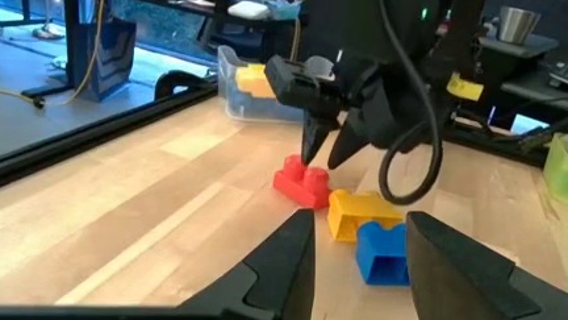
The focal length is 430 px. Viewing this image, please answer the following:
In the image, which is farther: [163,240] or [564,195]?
[564,195]

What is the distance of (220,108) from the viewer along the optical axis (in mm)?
679

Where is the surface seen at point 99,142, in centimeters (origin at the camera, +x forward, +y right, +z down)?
(50.9, -21.4, -2.0)

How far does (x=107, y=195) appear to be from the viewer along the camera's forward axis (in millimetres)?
420

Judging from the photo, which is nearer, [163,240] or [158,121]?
[163,240]

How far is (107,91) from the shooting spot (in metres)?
2.93

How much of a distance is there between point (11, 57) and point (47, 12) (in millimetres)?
644

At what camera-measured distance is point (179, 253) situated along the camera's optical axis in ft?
1.19

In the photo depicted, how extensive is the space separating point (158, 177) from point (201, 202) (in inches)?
2.50

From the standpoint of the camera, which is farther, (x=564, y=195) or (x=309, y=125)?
(x=564, y=195)

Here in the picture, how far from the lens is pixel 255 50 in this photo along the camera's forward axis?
2.52m

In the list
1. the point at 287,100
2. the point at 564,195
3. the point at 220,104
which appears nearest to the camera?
the point at 287,100

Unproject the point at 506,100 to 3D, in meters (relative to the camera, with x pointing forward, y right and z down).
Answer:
(0.954, 0.518, -0.138)

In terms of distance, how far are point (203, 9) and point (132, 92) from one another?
1.18 m

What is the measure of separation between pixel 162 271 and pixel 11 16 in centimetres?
426.4

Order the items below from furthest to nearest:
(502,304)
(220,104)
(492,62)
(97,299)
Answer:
(492,62) > (220,104) > (97,299) > (502,304)

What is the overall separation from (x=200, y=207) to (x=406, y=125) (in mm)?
215

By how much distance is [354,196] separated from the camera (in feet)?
1.42

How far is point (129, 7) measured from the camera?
305.4 centimetres

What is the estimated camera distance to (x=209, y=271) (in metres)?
0.35

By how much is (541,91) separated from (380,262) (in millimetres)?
790

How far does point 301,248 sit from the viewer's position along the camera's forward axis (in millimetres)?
82

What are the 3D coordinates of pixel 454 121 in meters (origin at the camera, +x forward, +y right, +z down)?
(0.772, 0.317, -0.071)
